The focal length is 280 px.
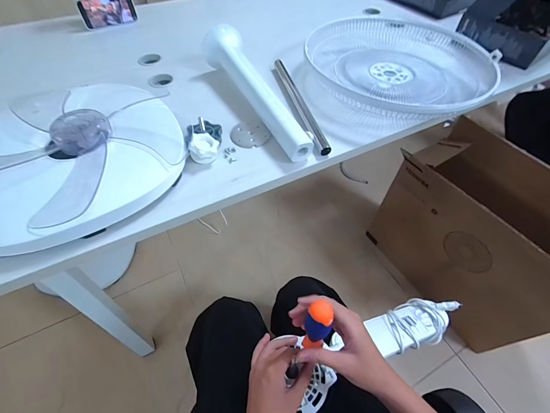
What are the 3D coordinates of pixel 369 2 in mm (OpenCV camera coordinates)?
(342, -738, 1007)

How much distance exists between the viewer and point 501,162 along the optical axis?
2.738 ft

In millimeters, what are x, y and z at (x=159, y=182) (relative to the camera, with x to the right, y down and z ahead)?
(-197, -41, 472)

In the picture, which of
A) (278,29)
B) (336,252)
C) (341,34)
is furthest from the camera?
(336,252)

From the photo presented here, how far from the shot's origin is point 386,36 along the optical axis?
802 millimetres

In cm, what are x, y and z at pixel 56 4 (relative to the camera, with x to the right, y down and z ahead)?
(-110.4, -102.3, 140.5)

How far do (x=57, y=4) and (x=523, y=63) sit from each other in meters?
1.98

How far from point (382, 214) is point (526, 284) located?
49.2cm

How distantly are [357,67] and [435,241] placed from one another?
0.65 metres

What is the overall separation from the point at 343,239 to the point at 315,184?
0.29 metres

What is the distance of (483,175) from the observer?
906mm

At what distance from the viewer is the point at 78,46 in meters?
0.79

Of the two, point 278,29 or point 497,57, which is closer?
point 497,57

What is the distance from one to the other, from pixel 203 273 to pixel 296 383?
74.4 centimetres

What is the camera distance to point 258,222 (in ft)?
4.18

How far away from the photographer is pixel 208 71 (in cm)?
73.6

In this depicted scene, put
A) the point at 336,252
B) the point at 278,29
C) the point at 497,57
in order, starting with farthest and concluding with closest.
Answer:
1. the point at 336,252
2. the point at 278,29
3. the point at 497,57

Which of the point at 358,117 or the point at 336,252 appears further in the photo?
the point at 336,252

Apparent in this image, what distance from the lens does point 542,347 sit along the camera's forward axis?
0.92m

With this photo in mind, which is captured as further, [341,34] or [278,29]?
[278,29]

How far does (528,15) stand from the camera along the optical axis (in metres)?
0.78

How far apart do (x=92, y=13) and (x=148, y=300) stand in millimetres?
980

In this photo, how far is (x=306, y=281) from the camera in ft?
2.24
